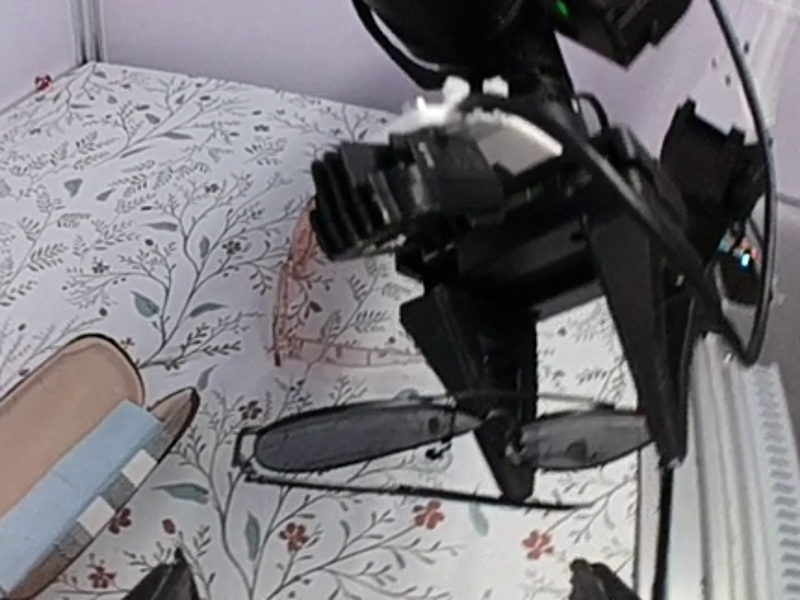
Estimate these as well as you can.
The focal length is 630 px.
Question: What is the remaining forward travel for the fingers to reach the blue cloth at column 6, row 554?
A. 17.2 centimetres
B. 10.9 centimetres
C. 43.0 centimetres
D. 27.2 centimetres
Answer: B.

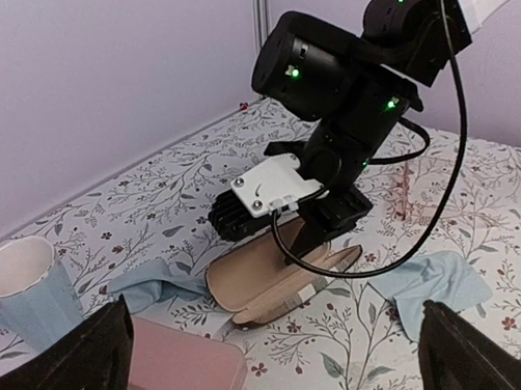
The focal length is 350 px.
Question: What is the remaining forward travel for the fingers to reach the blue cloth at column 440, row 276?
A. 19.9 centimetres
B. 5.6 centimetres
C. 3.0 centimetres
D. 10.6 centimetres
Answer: A.

